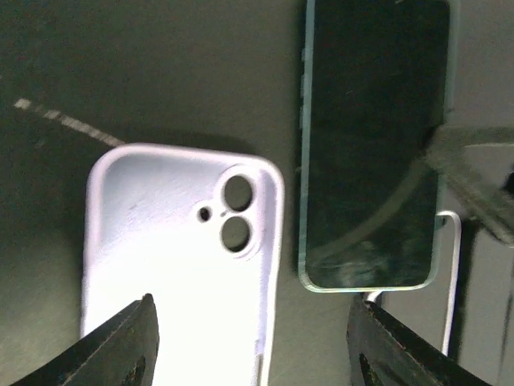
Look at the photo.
Q1. Does the part of the white phone case near (150, 244) fall inside the left half of the frame?
A) no
B) yes
A1. B

Q2. If a hook dragged the black phone near (377, 82) horizontally until it lined up with the picture's centre, would it move left or right?
A) left
B) right
A2. A

